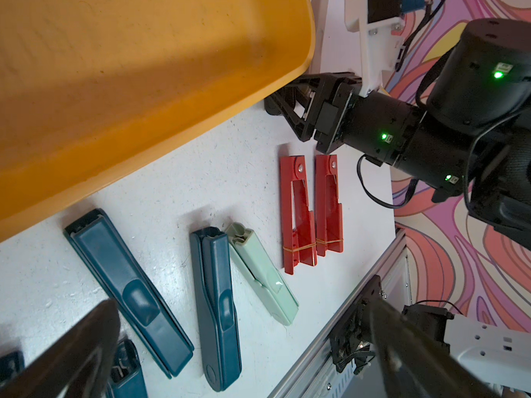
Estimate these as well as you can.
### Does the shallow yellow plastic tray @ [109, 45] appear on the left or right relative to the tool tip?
Left

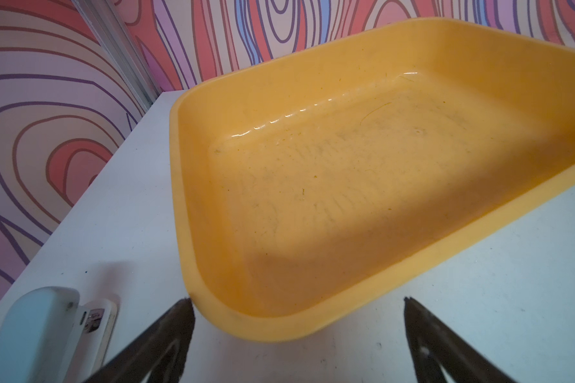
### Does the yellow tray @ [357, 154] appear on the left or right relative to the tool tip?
Right

